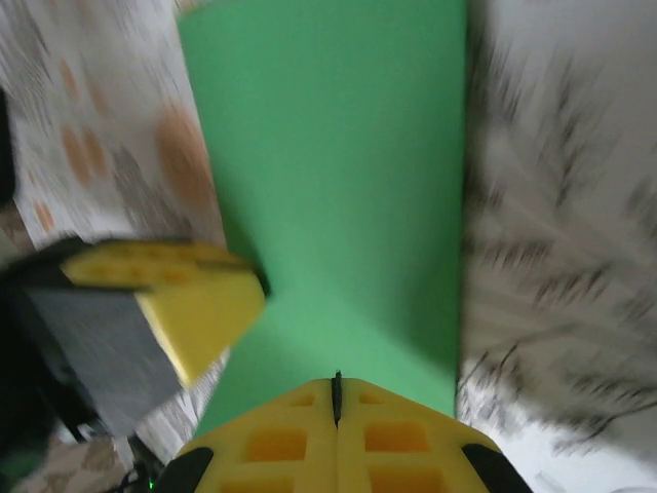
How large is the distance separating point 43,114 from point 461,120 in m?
0.309

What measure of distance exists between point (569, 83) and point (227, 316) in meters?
0.113

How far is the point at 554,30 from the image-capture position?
0.198 feet

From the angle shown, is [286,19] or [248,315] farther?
[248,315]

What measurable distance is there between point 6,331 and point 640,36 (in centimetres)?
16.9

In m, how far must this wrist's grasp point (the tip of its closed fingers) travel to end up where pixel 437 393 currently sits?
0.029

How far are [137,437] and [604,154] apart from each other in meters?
0.565

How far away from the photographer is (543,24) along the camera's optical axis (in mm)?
61

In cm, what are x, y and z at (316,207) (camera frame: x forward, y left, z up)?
(11.2, 0.4, 1.1)

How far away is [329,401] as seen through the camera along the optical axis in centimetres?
7.8

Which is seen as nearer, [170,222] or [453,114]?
[453,114]

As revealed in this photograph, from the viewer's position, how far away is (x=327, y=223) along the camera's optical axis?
111 millimetres

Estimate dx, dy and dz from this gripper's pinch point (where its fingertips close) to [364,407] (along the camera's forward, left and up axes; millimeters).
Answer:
(-18, -5, 5)

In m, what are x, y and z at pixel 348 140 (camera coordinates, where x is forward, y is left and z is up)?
(0.096, -0.004, 0.025)

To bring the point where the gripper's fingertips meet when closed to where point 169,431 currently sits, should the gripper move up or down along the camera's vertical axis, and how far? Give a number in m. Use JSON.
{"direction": "down", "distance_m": 0.129}

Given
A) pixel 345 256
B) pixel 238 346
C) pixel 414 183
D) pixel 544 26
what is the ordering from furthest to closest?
1. pixel 238 346
2. pixel 345 256
3. pixel 414 183
4. pixel 544 26

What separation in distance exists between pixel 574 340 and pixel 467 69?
54 mm

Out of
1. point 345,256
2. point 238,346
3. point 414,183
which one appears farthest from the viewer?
point 238,346

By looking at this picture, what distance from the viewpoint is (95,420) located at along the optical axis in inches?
5.54

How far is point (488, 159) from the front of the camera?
0.244 feet

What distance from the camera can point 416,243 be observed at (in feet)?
0.305

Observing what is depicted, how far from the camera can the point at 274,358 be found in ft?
0.532

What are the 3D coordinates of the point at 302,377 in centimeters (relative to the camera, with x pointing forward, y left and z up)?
(15.2, 1.1, -5.0)

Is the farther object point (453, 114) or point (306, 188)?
point (306, 188)

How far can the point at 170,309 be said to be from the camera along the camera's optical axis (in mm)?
120

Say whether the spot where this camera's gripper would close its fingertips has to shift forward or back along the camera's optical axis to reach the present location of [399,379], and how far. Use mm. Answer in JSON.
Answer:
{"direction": "forward", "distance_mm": 20}

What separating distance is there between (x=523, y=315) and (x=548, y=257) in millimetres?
14
